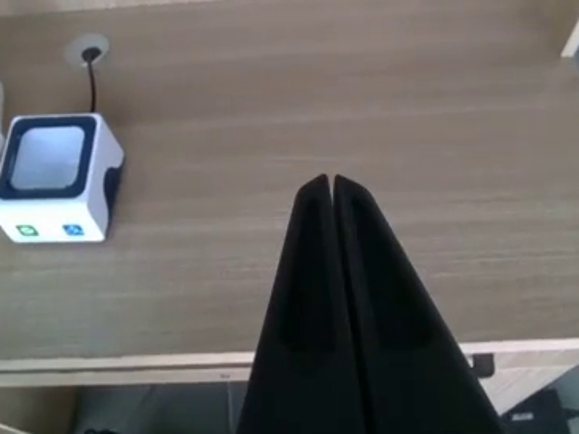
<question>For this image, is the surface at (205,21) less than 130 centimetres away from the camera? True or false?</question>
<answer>True.</answer>
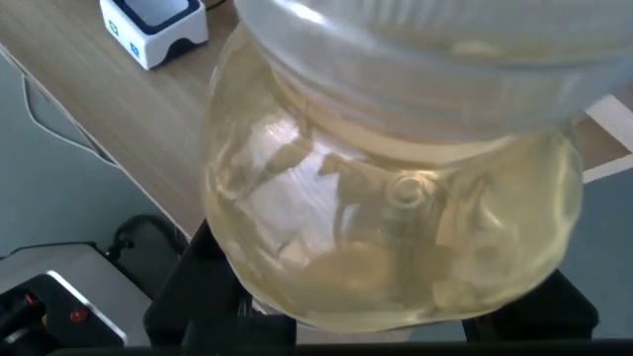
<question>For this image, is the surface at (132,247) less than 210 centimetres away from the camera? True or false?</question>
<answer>True.</answer>
